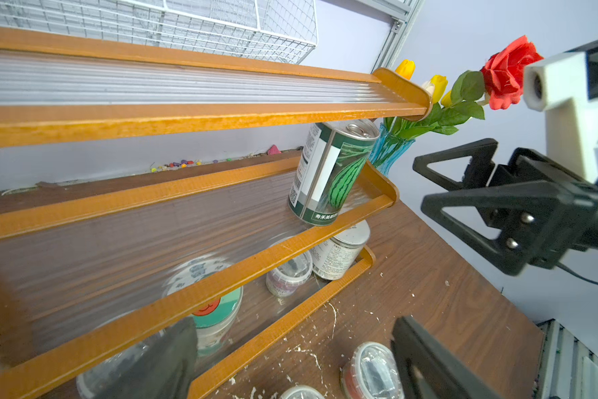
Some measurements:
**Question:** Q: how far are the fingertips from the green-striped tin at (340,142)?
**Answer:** 17.1 cm

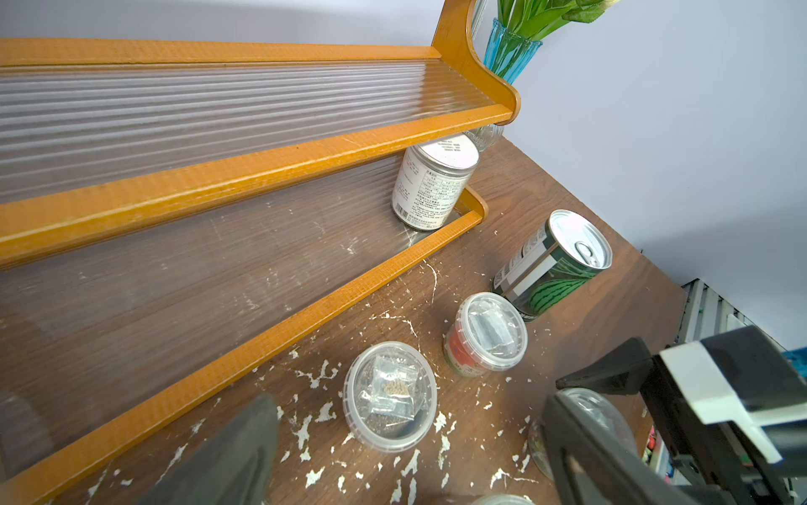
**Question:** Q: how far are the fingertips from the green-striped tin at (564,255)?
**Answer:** 24.7 cm

